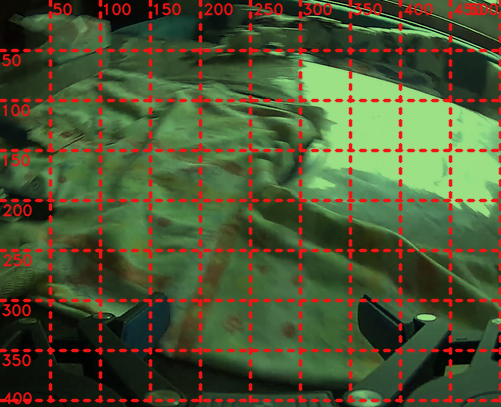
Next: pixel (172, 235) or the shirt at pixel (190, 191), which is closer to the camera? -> pixel (172, 235)
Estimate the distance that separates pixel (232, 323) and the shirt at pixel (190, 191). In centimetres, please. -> ~11.1 cm
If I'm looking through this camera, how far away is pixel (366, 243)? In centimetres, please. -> ~21.0 cm
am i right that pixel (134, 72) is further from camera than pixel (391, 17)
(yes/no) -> no
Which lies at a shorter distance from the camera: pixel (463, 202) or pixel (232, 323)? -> pixel (232, 323)
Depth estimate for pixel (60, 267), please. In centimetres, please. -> ~17.0 cm
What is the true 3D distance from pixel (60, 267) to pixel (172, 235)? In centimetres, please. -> ~7.0 cm
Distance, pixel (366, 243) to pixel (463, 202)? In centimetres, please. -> ~14.6 cm
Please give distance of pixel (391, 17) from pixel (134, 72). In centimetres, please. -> ~170.8 cm
